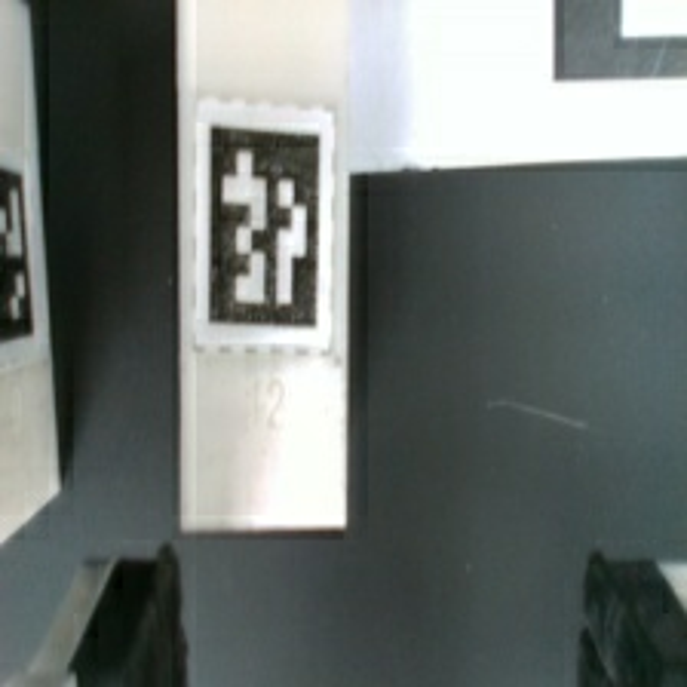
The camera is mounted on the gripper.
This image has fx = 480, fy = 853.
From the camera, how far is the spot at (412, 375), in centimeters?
It's roughly 12.1 cm from the lens.
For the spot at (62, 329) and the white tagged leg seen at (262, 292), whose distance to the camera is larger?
I think the spot at (62, 329).
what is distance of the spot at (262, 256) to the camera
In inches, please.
Estimated at 3.5 in.
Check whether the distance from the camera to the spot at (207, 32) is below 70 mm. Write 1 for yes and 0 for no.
0
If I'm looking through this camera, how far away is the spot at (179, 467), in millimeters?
118 mm.
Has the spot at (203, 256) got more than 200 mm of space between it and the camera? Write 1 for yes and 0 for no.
0
